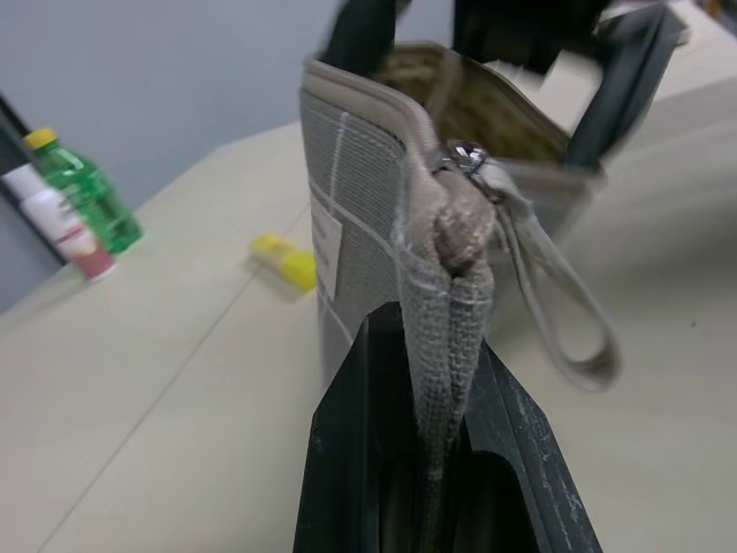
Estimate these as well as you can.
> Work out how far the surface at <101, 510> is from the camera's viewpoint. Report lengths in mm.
238 millimetres.
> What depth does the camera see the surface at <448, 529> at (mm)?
Roughly 63 millimetres from the viewpoint.
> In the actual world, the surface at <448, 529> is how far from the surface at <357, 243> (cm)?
Close to 8.8 centimetres.
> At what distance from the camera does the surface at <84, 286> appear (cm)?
The surface at <84, 286> sits about 54.4 centimetres away.
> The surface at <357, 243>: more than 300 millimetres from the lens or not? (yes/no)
No
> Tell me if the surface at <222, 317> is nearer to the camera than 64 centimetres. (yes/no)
Yes
